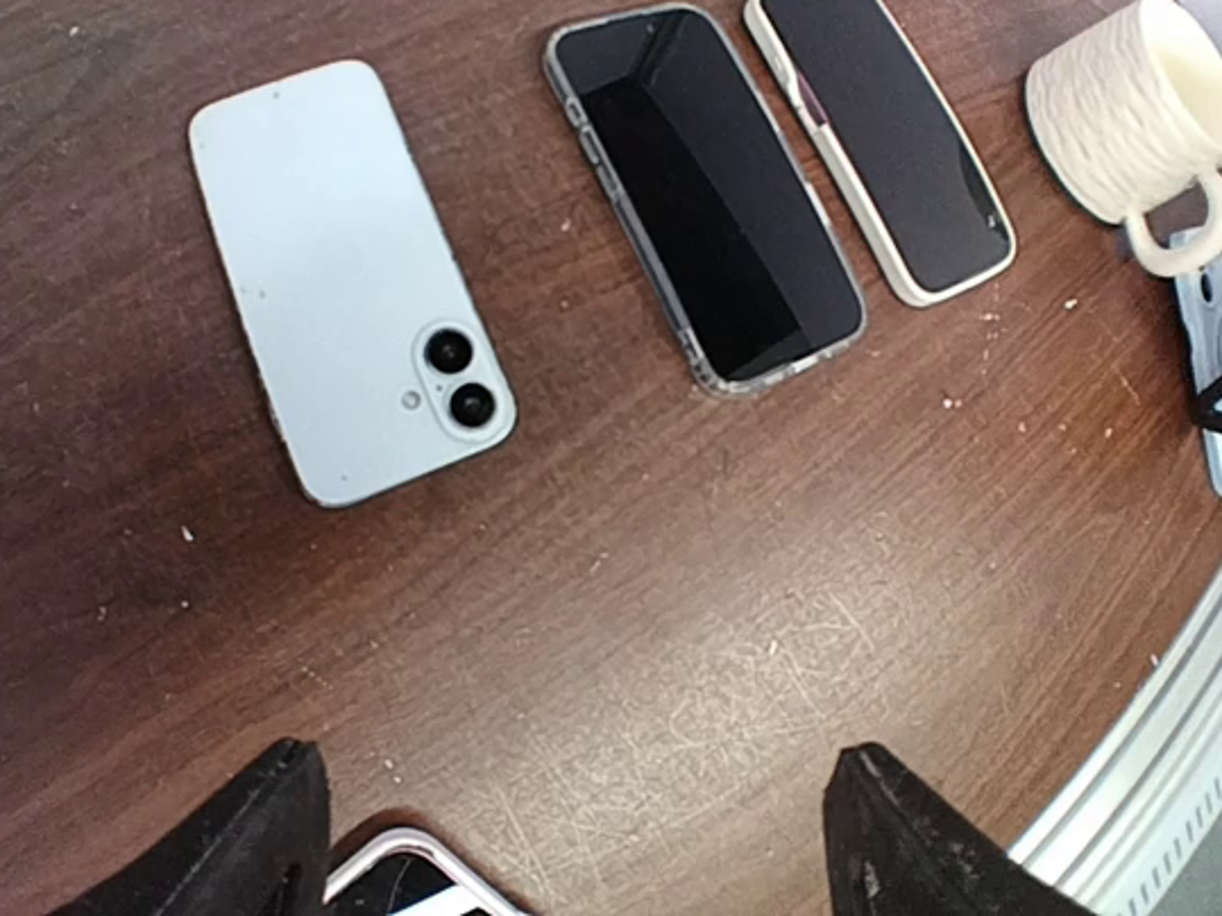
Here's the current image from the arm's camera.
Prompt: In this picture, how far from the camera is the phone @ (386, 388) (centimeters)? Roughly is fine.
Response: 23 cm

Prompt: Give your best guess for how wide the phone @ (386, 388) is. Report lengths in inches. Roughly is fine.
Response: 3 in

